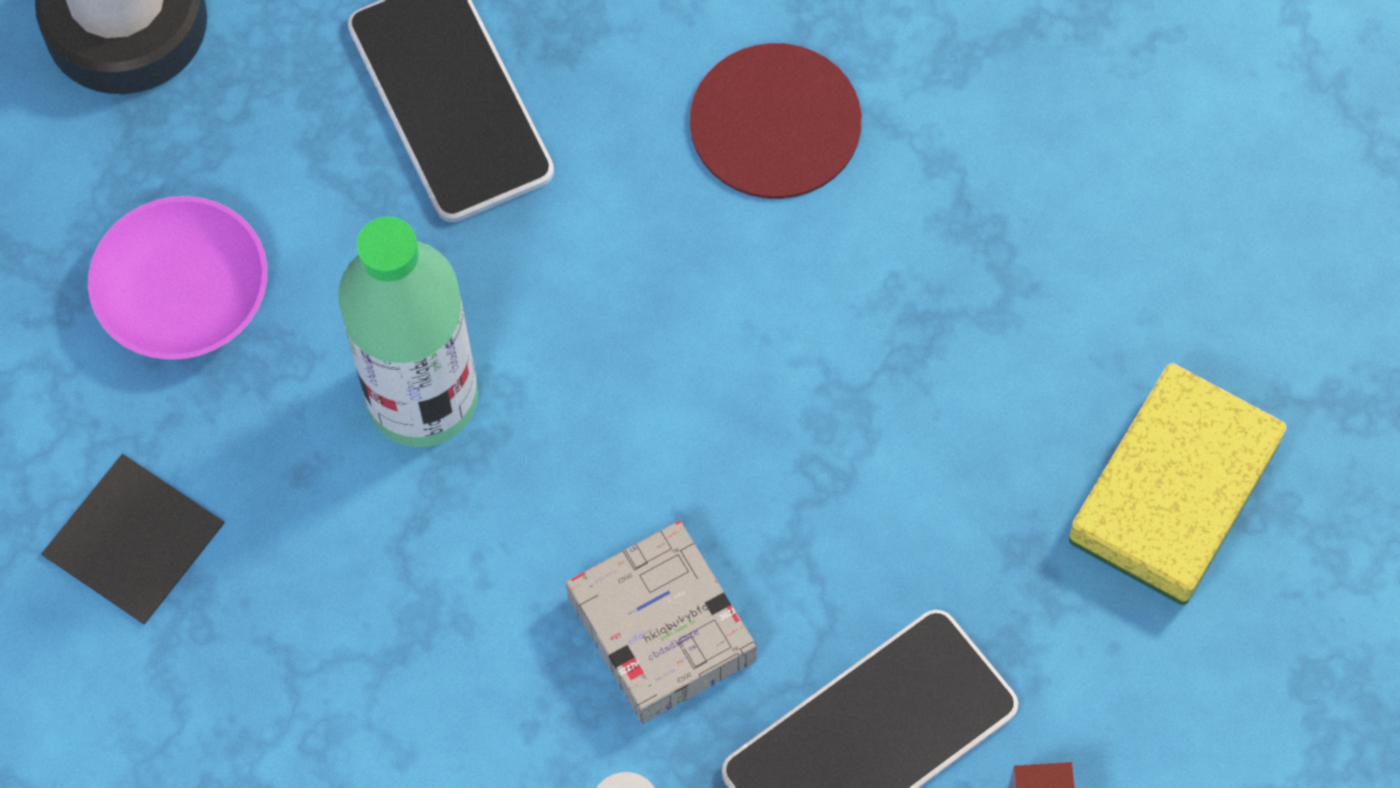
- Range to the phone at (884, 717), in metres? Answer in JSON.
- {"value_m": 1.76}
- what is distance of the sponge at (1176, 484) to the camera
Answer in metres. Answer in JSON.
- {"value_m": 1.79}
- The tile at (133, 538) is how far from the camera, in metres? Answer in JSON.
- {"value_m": 1.81}
